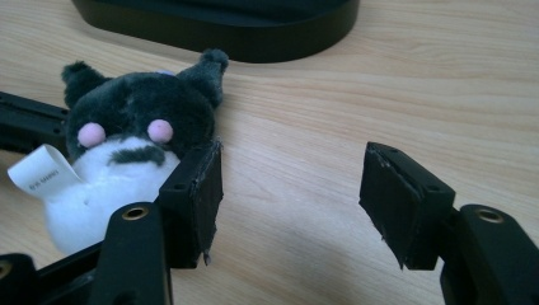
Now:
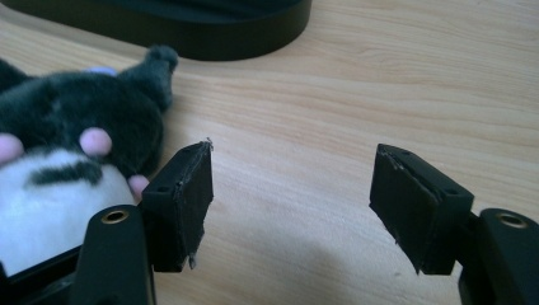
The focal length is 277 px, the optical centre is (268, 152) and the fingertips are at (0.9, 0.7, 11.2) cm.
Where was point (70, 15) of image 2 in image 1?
[139, 28]
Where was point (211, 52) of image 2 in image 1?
[261, 55]
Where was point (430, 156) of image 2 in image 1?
[488, 153]
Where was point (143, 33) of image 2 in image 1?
[198, 40]
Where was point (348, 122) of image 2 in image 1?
[398, 118]
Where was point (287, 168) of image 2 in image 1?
[335, 162]
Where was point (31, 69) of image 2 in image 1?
[108, 74]
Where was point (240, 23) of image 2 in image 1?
[290, 25]
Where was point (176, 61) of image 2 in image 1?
[226, 62]
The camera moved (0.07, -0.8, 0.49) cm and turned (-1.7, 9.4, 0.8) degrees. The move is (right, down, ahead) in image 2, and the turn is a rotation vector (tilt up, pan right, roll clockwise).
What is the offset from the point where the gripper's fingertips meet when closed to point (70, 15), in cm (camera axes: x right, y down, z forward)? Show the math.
Match in image 1: (139, 28)
Lens distortion: small
Without the rotation = (139, 28) rotated by (1.7, -9.4, -0.8) degrees = (74, 7)
Shift in y = 7 − 15 = -8 px, too small to triangulate
Depth ≈ 20.4 cm
Right of the camera ≈ -14.8 cm
Down from the camera ≈ -10.2 cm
From the fingertips = (right, down, depth) − fingertips = (-14.8, -10.2, 20.4) − (0.9, 0.7, 11.2) = (-15.7, -10.9, 9.2) cm
If I closed now, would that point be between the fingertips? no
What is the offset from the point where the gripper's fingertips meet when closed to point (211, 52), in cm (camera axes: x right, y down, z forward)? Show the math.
Match in image 1: (261, 55)
Lens distortion: small
Without the rotation = (261, 55) rotated by (1.7, -9.4, -0.8) degrees = (213, 44)
Shift in y = 44 − 52 = -8 px, too small to triangulate
Depth ≈ 19.2 cm
Right of the camera = (x − centre x) × depth ÷ focal length = (211 − 268) × 19.2 ÷ 277 = -4.0 cm
Down from the camera = (y − centre y) × depth ÷ focal length = (52 − 152) × 19.2 ÷ 277 = -6.9 cm
From the fingertips = (right, down, depth) − fingertips = (-4.0, -6.9, 19.2) − (0.9, 0.7, 11.2) = (-4.9, -7.6, 8.0) cm
If I closed now, would that point be between the fingertips? no
